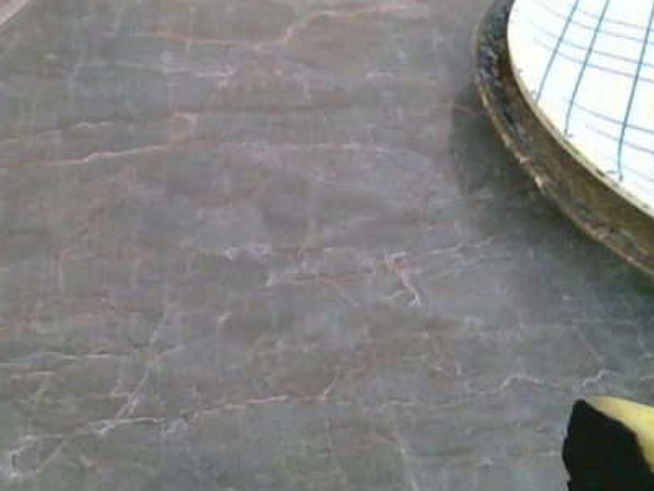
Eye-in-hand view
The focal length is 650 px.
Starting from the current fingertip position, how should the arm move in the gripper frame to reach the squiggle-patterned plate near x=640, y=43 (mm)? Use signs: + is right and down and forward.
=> 168, -12, 207
